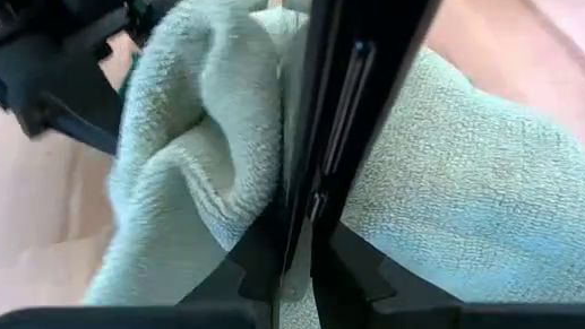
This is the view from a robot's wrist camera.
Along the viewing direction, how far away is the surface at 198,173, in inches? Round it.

The z-distance from the camera to the surface at 198,173 is 4 in.

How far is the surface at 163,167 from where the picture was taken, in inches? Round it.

From where the picture was taken, the surface at 163,167 is about 4 in away.

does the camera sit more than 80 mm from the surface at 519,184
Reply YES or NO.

YES

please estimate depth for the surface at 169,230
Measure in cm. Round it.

Seen from the camera, the surface at 169,230 lies at a depth of 10 cm.

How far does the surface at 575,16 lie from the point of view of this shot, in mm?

Seen from the camera, the surface at 575,16 lies at a depth of 203 mm.

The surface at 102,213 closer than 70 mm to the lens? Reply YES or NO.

NO

